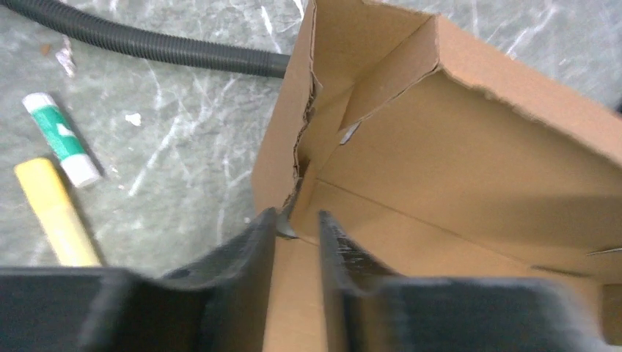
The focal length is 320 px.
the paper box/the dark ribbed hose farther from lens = dark ribbed hose
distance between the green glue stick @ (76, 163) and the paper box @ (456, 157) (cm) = 29.4
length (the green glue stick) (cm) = 8.5
